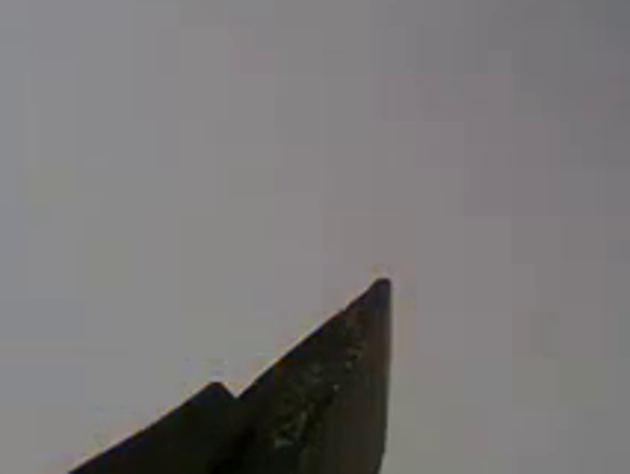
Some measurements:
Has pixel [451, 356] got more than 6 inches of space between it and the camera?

Yes.

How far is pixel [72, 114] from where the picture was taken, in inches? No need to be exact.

12 inches.

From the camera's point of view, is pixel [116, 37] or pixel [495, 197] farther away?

Pixel [116, 37].

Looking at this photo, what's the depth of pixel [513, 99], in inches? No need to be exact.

10 inches.

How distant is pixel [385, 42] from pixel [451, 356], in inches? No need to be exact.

4 inches.

